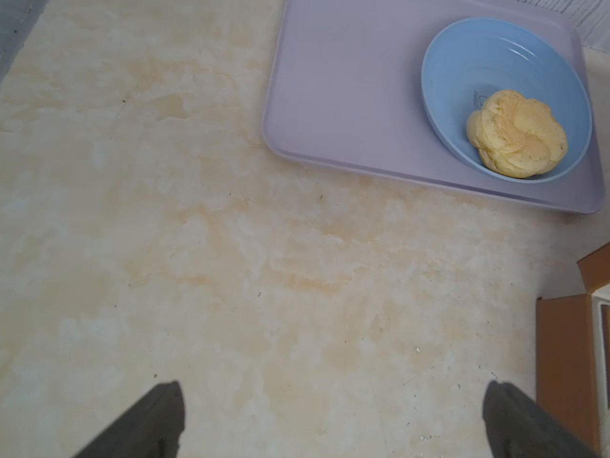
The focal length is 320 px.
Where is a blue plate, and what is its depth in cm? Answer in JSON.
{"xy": [484, 56], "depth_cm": 38.5}
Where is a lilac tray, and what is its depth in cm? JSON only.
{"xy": [346, 118], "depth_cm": 33.9}
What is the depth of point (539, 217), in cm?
34.1
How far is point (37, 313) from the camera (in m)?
0.248
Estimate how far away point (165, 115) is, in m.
0.312
